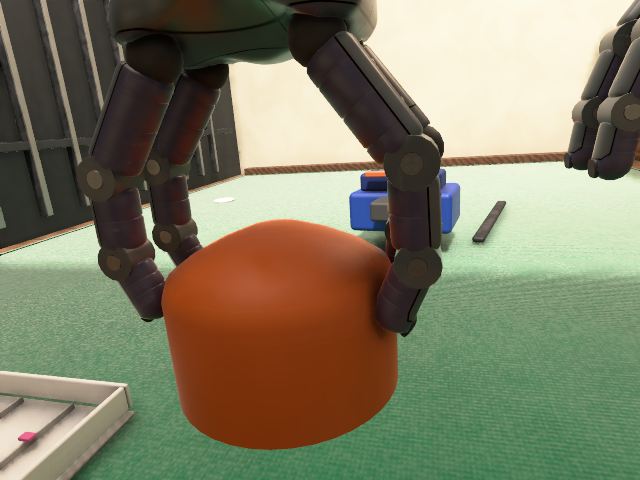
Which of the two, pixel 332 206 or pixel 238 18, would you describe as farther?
pixel 332 206

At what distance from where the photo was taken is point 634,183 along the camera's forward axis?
1.874 m

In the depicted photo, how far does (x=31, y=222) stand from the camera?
5.532 feet

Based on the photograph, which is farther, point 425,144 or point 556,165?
point 556,165

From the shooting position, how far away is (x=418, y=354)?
0.656 meters

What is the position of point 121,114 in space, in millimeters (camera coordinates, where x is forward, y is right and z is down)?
(176, -84, -53)

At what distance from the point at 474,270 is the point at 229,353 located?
0.915 m

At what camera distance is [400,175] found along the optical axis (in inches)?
6.12

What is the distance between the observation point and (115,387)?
548mm

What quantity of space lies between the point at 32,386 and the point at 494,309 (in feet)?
2.523

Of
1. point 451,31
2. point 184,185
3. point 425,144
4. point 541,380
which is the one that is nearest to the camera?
point 425,144

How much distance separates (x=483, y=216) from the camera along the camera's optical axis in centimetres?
148.9

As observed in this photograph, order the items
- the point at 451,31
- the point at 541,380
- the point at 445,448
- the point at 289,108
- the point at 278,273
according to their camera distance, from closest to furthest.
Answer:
1. the point at 278,273
2. the point at 445,448
3. the point at 541,380
4. the point at 451,31
5. the point at 289,108

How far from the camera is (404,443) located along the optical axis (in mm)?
479

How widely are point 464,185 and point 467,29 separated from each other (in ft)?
4.523

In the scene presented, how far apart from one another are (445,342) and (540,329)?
0.168 meters

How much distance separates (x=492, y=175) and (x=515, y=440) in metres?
2.185

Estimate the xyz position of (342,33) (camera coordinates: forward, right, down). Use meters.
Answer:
(0.148, 0.008, -0.074)

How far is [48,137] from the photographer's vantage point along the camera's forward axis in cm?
176.2

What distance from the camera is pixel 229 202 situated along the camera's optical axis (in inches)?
85.85

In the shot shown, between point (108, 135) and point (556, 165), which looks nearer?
point (108, 135)

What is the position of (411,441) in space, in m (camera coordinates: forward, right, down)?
(0.481, 0.106, 0.234)

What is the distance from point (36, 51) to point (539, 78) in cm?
290.7
